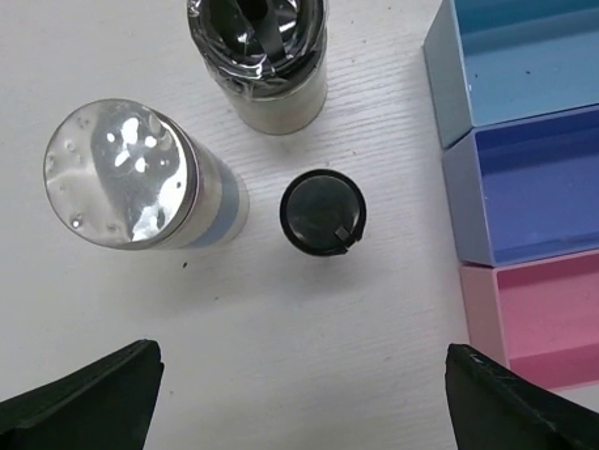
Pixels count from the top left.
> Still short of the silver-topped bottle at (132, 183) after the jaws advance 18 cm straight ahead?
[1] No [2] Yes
1
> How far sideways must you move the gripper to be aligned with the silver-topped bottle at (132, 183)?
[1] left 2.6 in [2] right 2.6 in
1
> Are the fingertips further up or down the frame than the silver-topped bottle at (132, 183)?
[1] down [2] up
1
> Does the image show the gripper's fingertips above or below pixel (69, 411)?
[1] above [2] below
1
